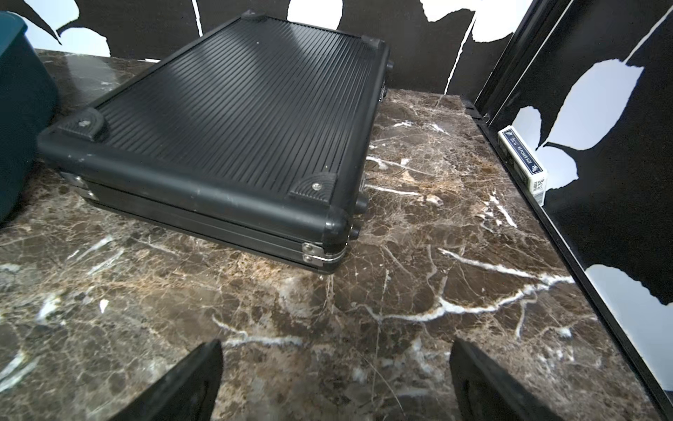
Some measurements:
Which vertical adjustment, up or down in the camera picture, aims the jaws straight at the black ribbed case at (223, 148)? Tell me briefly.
Go up to aim at the black ribbed case.
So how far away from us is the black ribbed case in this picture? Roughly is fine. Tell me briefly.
16 centimetres.
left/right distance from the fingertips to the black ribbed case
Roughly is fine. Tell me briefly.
8 centimetres left.
